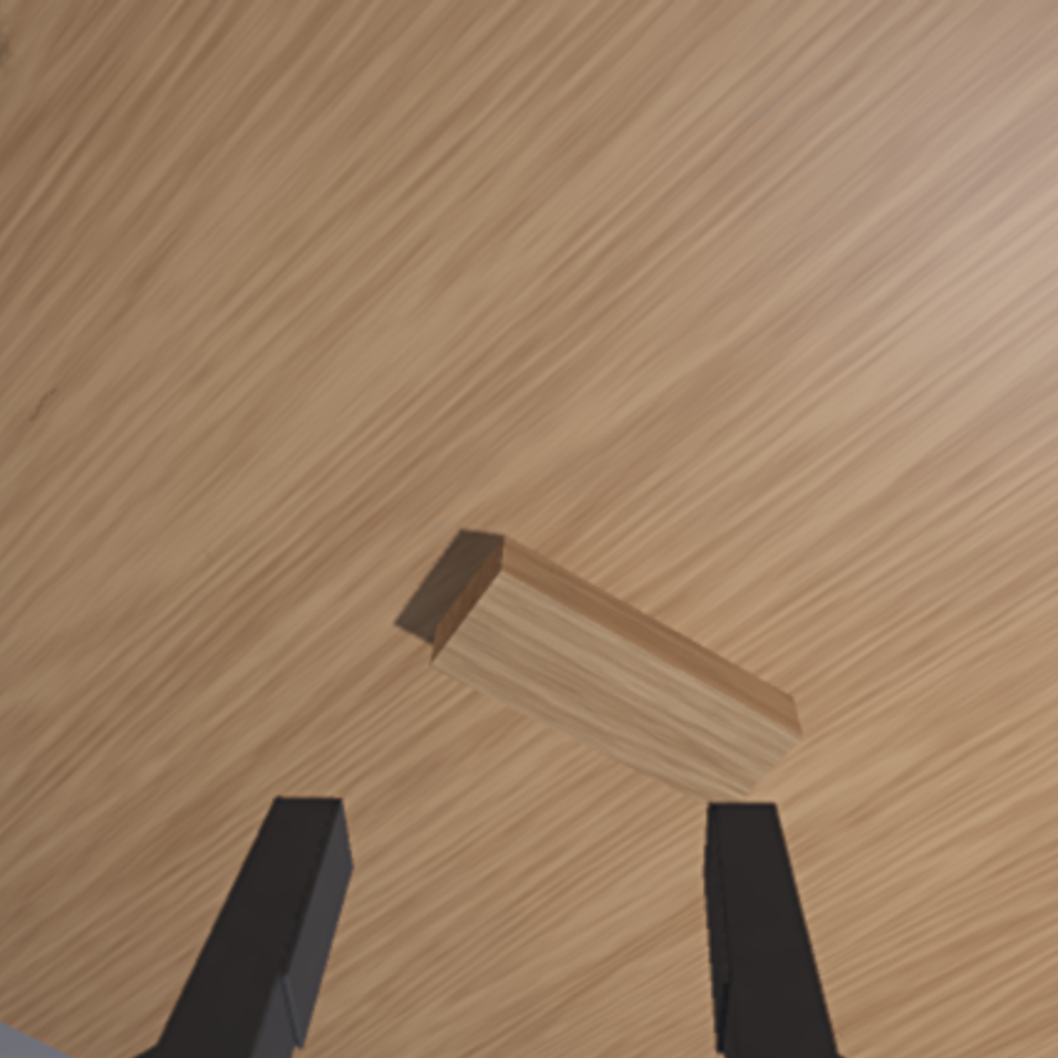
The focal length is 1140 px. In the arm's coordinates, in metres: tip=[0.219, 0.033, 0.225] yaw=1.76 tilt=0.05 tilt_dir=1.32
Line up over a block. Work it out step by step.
Block: pixel (613, 677)
Going straight down, the gripper lands at: (551, 287)
Offset right in the picture ≈ 0.014 m
Offset up in the picture ≈ -0.103 m
Picture right, in the arm's axes = (cos(yaw), sin(yaw)) = (cos(1.76), sin(1.76)) = (-0.188, 0.982)
Picture up, in the arm's axes = (-sin(yaw), cos(yaw)) = (-0.982, -0.188)
Move = offset right × picture right + offset up × picture up = 0.014 × (-0.188, 0.982) + (-0.103) × (-0.982, -0.188) = (0.099, 0.033) m
Goal = tip + move = (0.219, 0.033) + (0.099, 0.033) = (0.318, 0.066) m
Length of the move = √(0.099² + 0.033²) = 0.104 m
Lined up before the move (within 0.02 m)? 0.104 ≥ 0.02, so no
